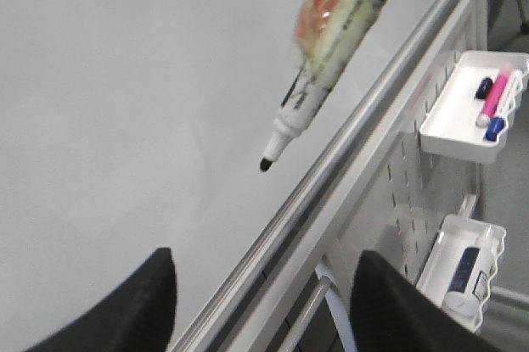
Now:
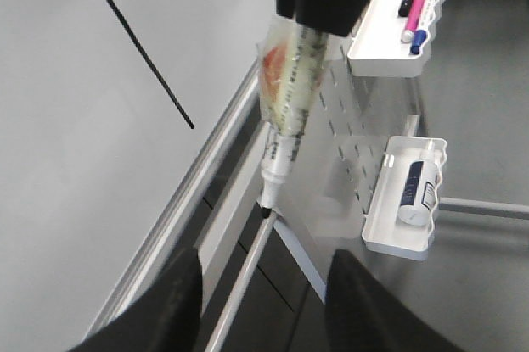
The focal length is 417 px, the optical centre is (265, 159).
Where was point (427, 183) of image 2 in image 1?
[481, 272]
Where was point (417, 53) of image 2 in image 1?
[492, 140]
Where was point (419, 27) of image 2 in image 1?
[496, 114]
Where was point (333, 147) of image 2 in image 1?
[391, 217]
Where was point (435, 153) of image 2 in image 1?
[492, 241]
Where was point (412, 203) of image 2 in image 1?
[462, 290]
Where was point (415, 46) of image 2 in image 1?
[491, 132]
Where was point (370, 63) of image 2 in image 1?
[442, 142]
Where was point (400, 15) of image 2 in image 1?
[477, 97]
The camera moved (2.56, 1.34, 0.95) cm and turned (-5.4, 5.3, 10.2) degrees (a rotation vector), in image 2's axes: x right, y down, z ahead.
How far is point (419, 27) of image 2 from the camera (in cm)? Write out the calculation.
Same point in image 1: (496, 114)
Lens distortion: small
Corrected for the turn = (496, 114) rotated by (5.4, -5.3, -10.2) degrees = (437, 41)
Shift in x = 437 - 419 = 18 px
Pixels from centre = 437 - 265 = 172 px
Depth = (focal length × move right - pixels from centre × move ahead) / shift = (417 × 2.56 - 172 × 0.95) / 18 = (1067.52 - 163.4) / 18 = 904.12 / 18 = 50.2 cm
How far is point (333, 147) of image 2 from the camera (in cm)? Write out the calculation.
Same point in image 1: (391, 217)
Lens distortion: small
Corrected for the turn = (391, 217) rotated by (5.4, -5.3, -10.2) degrees = (354, 158)
Shift in x = 354 - 333 = 21 px
Pixels from centre = 354 - 265 = 89 px
Depth = (focal length × move right - pixels from centre × move ahead) / shift = (417 × 2.56 - 89 × 0.95) / 21 = (1067.52 - 84.55) / 21 = 982.97 / 21 = 46.8 cm
